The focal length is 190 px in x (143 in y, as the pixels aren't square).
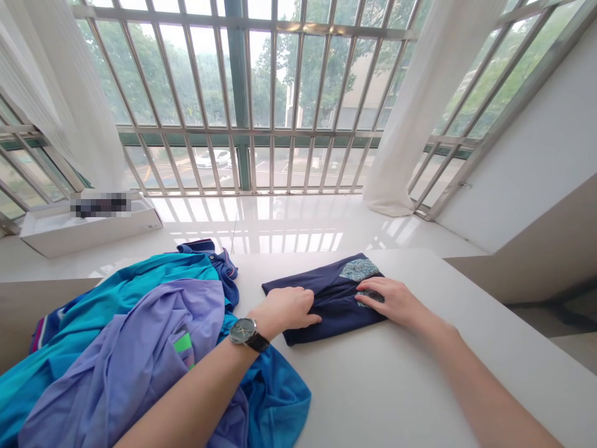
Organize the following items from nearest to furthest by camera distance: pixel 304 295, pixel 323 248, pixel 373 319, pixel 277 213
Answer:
pixel 304 295 < pixel 373 319 < pixel 277 213 < pixel 323 248

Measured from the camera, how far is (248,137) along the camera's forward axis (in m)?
0.92

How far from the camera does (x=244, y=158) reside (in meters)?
1.02

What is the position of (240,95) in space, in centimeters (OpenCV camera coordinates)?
(-24.8, -72.0, 79.1)

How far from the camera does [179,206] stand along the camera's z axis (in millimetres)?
1126

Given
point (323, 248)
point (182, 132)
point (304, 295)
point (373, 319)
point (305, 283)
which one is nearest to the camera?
point (304, 295)

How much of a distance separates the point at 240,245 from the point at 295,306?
1.28 metres

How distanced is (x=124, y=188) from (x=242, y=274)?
140.8 cm

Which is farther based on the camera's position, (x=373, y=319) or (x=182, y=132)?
(x=182, y=132)

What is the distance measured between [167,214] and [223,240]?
45.0 centimetres

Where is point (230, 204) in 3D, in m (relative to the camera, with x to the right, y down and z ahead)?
(-0.426, -0.163, 1.158)

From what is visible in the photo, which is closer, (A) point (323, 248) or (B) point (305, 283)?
(B) point (305, 283)

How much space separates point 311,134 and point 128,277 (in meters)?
1.00

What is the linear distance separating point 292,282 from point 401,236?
3.144 feet

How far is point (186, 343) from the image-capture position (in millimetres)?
259

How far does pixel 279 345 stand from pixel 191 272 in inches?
9.58

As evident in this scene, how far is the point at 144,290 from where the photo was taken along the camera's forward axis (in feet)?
1.04

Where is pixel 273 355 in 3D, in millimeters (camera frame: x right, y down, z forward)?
(-41, 284, 315)

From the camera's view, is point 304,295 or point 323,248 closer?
point 304,295

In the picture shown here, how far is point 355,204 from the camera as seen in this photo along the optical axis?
1.27m

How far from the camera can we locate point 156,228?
29.29 inches

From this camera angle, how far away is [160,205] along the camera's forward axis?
1087 mm

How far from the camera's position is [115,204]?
72.0 centimetres
